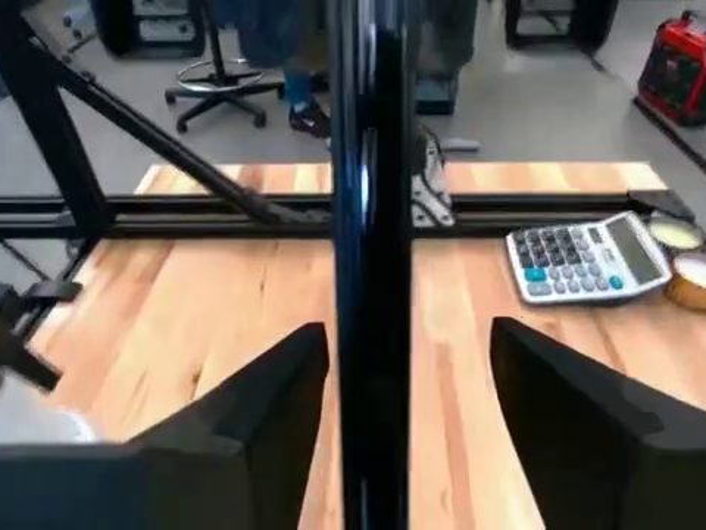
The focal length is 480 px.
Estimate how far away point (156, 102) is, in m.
2.507
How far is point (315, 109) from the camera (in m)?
2.241
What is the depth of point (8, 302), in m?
0.173
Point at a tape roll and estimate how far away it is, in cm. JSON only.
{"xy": [699, 280], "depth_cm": 47.4}
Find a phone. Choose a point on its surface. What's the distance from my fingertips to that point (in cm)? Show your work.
Where the fingertips would meet: pixel (411, 348), depth ≈ 10.9 cm
Phone: pixel (371, 221), depth ≈ 8.0 cm
Forward = object depth - fingertip depth = 8.0 - 10.9 = -2.9 cm
Right of the fingertips ≈ -0.9 cm
Down from the fingertips ≈ -2.6 cm
Straight-line distance = sqrt(forward^2 + right^2 + down^2) = sqrt((-2.9)^2 + (-0.9)^2 + (-2.6)^2) = 4.0 cm
